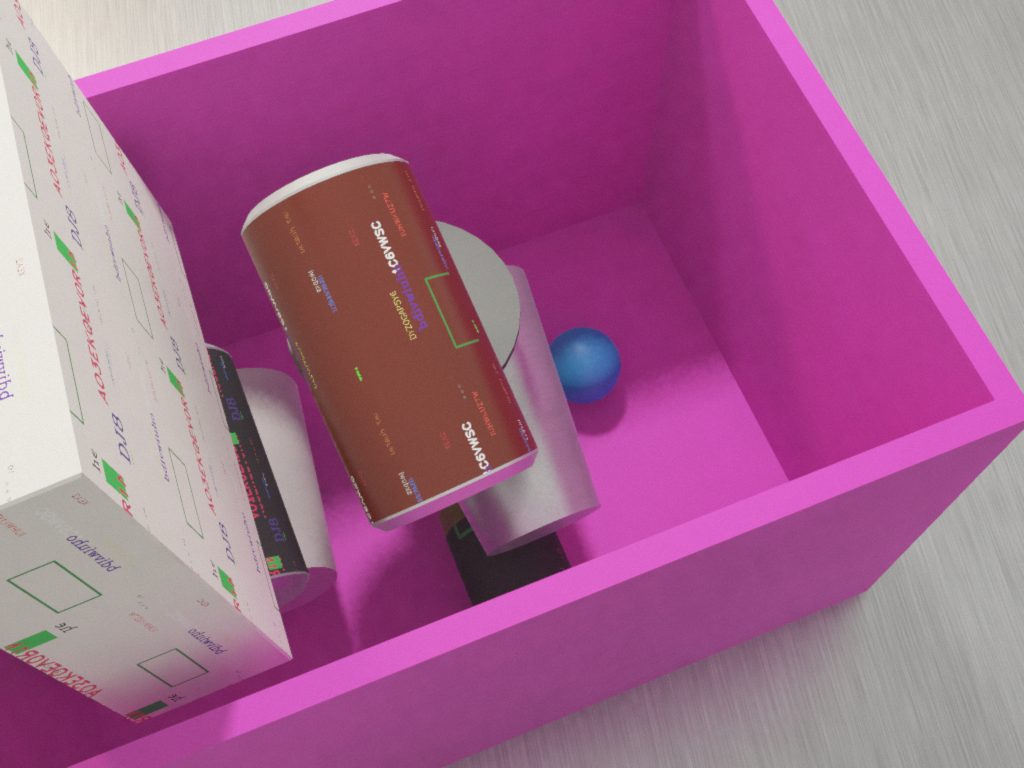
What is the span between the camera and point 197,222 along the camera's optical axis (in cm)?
56.4

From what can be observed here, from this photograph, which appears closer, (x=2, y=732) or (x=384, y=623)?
(x=2, y=732)

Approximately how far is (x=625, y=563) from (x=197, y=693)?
15.1 centimetres

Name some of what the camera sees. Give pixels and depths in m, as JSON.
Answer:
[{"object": "ball", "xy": [585, 364], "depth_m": 0.621}]

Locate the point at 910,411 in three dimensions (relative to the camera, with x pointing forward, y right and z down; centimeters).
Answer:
(47.9, 15.5, 1.1)

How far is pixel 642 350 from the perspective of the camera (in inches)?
26.25

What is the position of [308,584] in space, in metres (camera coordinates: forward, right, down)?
(0.571, -0.094, 0.093)

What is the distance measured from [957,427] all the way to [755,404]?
231 millimetres

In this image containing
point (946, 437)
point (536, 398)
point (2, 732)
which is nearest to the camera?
point (946, 437)

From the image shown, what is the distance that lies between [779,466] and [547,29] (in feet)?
0.831

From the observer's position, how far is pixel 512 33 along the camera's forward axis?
1.753 ft

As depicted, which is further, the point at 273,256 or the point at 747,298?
the point at 747,298

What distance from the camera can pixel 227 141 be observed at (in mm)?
523

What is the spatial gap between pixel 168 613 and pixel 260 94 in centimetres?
23.7

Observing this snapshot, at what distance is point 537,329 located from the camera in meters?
0.547

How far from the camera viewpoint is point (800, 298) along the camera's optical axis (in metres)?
0.541

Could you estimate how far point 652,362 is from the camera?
0.664 meters

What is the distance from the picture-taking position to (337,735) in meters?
0.425
